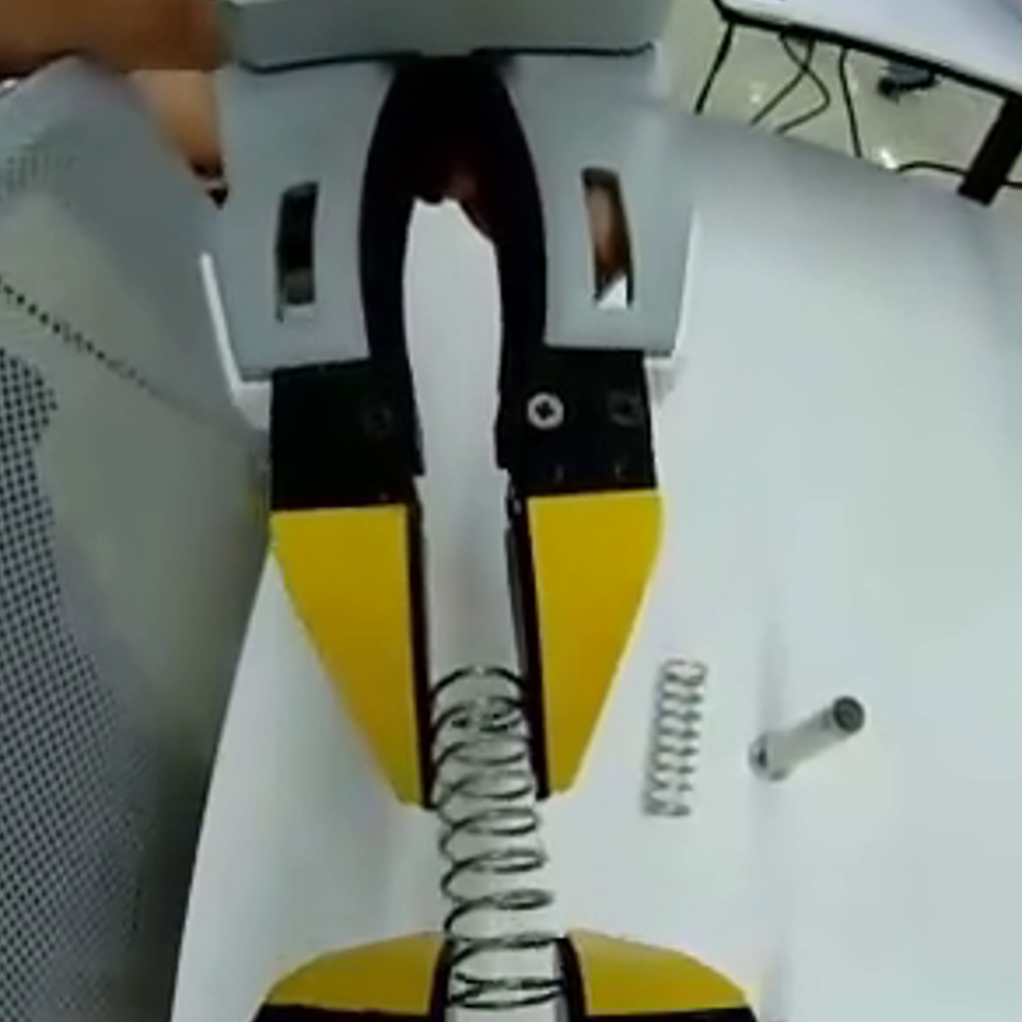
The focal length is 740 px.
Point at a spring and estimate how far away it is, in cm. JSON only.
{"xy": [680, 684], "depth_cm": 25.0}
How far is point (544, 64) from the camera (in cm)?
10.2
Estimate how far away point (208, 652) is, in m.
0.282
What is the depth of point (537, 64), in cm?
10.2
